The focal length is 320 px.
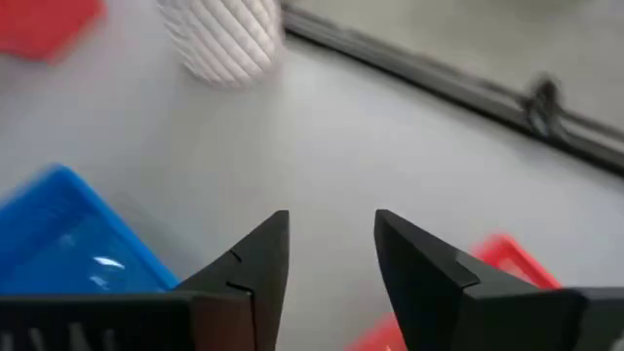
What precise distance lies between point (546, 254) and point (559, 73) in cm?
25.0

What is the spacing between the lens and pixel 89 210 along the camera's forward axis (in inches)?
10.36

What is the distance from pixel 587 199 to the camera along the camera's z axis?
28.1 centimetres

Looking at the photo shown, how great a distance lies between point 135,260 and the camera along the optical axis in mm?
263

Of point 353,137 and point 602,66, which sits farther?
point 602,66

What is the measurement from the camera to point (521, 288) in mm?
61

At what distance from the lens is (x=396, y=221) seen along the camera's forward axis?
0.314 feet

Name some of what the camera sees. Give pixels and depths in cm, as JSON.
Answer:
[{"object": "blue basket", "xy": [67, 243], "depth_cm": 26.4}]

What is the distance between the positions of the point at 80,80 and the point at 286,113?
0.280 metres

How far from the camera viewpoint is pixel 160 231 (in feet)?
0.935

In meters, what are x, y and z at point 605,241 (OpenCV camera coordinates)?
(0.245, 0.055, 0.260)

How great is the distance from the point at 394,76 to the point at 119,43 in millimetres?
383

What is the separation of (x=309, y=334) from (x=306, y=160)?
157 millimetres

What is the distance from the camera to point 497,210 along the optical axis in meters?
0.280

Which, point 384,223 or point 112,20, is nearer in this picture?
point 384,223

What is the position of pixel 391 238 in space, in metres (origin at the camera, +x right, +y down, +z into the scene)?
(0.023, 0.018, 0.091)

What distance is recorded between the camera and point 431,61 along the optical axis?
1.282 ft
